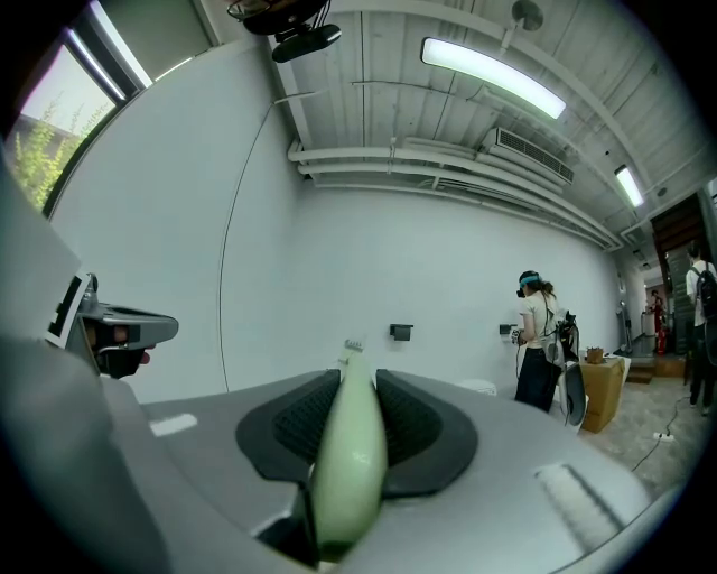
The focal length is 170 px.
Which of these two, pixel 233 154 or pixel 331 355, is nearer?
pixel 233 154

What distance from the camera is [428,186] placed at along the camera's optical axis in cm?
158.7

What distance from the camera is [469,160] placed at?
1.16 metres

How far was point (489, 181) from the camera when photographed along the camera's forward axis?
128.7 cm

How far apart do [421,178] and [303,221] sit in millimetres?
1372

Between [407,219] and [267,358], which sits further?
[407,219]

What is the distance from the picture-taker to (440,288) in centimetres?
142.4

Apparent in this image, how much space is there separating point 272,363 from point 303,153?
1874 millimetres

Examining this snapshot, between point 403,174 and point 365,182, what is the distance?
0.49 metres

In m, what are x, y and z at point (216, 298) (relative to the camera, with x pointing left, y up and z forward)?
(0.768, -0.069, 0.753)

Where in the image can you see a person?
[538,342]

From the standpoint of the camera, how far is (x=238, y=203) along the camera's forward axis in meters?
0.83

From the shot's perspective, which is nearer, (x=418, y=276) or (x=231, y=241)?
(x=231, y=241)

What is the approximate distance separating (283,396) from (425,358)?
147.1cm

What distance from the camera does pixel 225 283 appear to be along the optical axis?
816 mm

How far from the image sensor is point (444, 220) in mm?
1577

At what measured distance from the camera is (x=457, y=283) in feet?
4.69

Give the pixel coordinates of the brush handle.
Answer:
(348,447)

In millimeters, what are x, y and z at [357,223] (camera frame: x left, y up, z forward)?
(13, 607, 1584)
